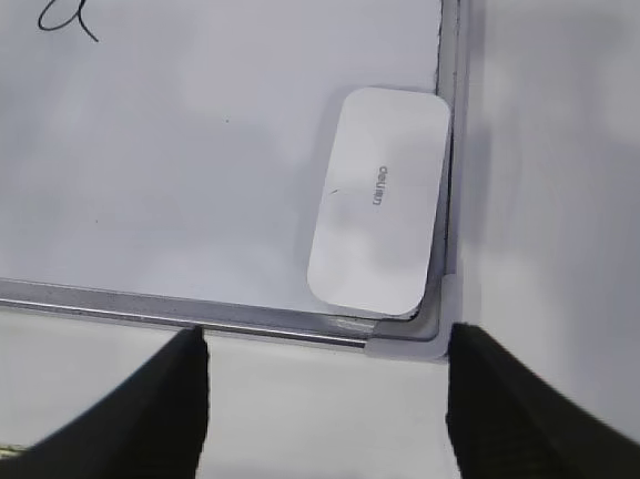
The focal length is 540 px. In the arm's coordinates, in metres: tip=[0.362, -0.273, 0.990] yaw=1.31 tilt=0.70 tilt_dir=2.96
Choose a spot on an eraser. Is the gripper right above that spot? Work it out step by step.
Eraser: pixel (377, 201)
Where the gripper would land: (340, 381)
Offset right in the image: about 0.022 m
Offset up in the image: about 0.093 m
Image right, in the arm's axes = (cos(yaw), sin(yaw)) = (cos(1.31), sin(1.31)) = (0.258, 0.966)
Image up, in the arm's axes = (-sin(yaw), cos(yaw)) = (-0.966, 0.258)
Move = offset right * image right + offset up * image up = 0.022 * (0.258, 0.966) + 0.093 * (-0.966, 0.258) = (-0.084, 0.045) m
Target = tip + move = (0.362, -0.273) + (-0.084, 0.045) = (0.278, -0.228) m
Length of the move = sqrt((-0.084)^2 + 0.045^2) = 0.095 m
Lined up (within 0.02 m)? 0.095 >= 0.02, so no
